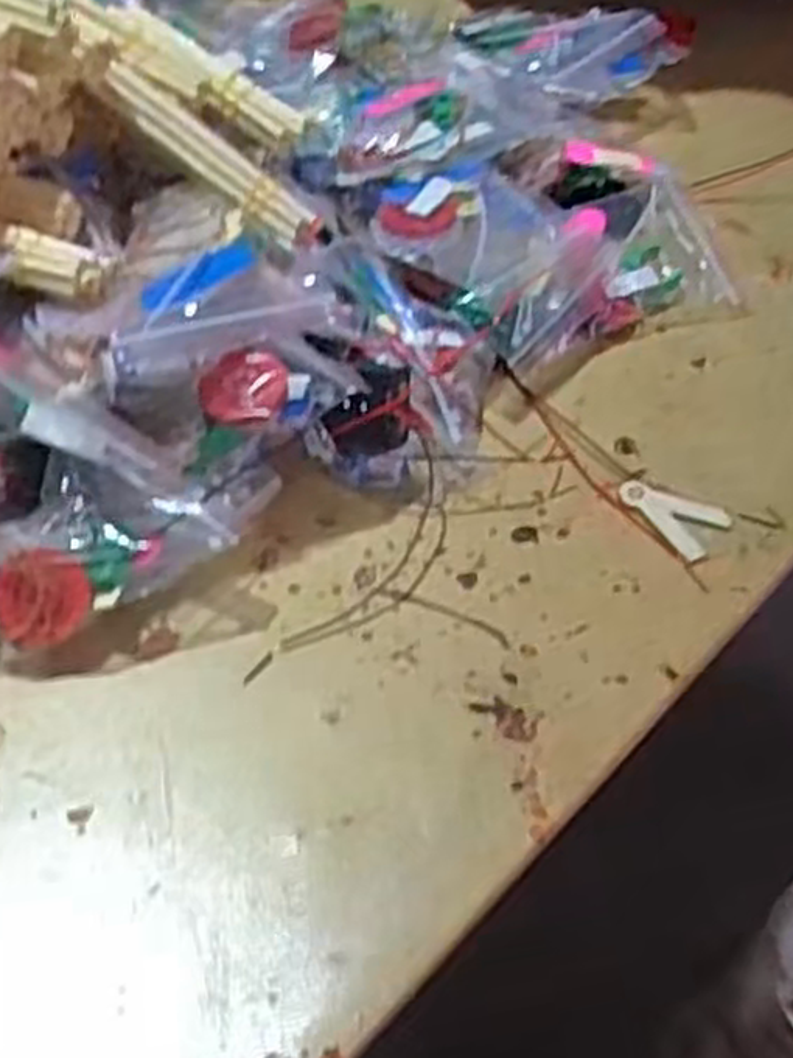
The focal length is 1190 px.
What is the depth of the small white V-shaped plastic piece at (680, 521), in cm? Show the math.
Edges: (624, 482), (706, 557)
Actual size ≈ 4.5 cm
Size in pixels = √((706 − 624)² + (557 − 482)²) = 111 px
Distance from the camera = focal length × actual size / size in pixels = 1190 × 4.5 / 111 = 48.2 cm
